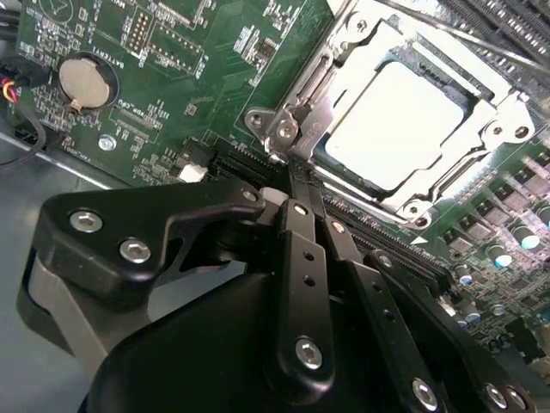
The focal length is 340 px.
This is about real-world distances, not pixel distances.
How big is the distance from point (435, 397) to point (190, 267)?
0.068 metres

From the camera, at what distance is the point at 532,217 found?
16.1cm

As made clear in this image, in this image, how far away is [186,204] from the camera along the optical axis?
0.091 metres

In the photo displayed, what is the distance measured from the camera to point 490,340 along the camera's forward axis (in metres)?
0.214

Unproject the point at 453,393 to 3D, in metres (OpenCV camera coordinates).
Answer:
(0.044, 0.046, 0.082)

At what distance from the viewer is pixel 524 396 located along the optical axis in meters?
0.081

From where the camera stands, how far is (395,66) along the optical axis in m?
0.121

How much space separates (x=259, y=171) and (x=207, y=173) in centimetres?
2.3

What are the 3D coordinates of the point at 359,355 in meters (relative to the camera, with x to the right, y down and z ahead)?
(0.019, 0.034, 0.076)

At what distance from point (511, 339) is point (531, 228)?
8.0cm

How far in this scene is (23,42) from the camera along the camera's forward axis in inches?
5.24

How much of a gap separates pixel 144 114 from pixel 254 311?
0.107 metres

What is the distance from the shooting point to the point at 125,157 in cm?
15.9

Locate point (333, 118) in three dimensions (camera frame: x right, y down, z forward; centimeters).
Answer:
(2.4, -3.4, 13.4)

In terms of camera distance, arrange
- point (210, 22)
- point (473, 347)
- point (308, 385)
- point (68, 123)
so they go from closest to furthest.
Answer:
point (308, 385) < point (473, 347) < point (210, 22) < point (68, 123)

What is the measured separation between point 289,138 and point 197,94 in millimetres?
42

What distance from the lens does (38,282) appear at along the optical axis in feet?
0.232

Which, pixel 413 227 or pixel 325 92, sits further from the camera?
pixel 413 227

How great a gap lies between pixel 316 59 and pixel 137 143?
87 mm

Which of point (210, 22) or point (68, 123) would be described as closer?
point (210, 22)

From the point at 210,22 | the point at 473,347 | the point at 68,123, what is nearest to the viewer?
the point at 473,347

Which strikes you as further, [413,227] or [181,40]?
[413,227]

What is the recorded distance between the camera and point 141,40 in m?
0.130
